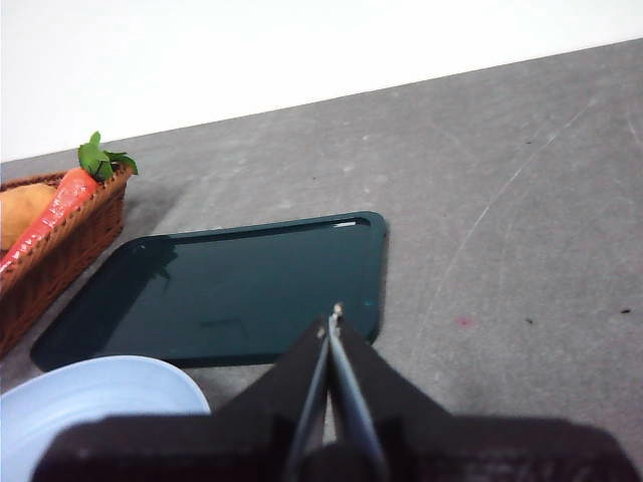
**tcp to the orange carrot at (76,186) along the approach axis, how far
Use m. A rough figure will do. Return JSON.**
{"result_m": 0.34}

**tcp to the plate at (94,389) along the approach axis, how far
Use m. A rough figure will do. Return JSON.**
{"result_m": 0.14}

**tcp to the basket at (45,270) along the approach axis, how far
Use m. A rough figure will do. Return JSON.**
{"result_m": 0.24}

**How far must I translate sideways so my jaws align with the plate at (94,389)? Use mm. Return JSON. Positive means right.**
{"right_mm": -154}

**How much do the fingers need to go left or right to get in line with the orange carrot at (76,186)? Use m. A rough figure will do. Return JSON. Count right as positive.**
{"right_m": -0.25}

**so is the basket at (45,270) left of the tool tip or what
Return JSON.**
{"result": true}

